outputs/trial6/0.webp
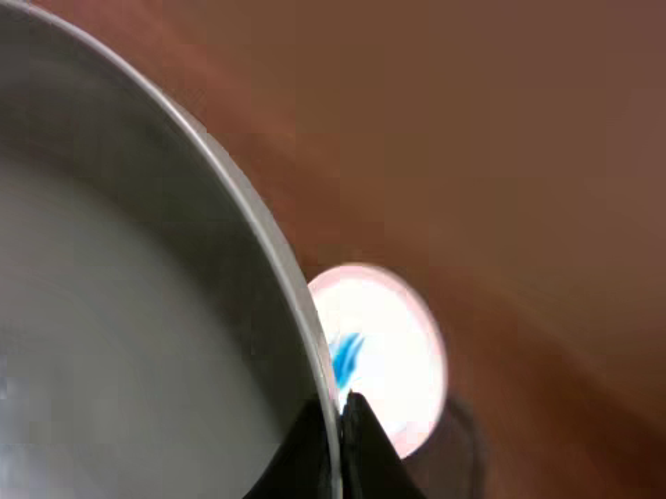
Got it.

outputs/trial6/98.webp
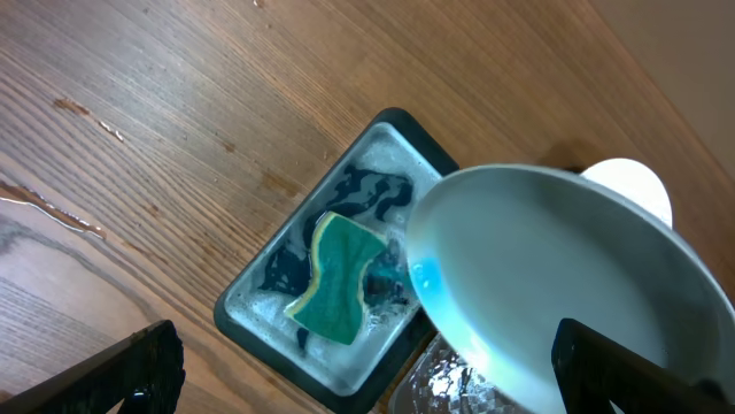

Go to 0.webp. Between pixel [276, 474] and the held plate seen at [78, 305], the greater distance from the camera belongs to the held plate seen at [78, 305].
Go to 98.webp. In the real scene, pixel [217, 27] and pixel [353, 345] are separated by 345 mm, point to point.
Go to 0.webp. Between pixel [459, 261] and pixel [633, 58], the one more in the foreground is pixel [633, 58].
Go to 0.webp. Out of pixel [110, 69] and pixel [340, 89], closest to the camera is pixel [110, 69].
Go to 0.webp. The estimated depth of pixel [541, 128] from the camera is 472 mm.
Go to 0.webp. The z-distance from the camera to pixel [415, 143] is 528 mm.
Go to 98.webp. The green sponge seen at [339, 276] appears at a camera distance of 385 mm.
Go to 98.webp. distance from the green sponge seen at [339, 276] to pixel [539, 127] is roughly 316 mm
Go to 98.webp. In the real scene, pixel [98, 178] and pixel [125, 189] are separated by 23 mm, point to point.
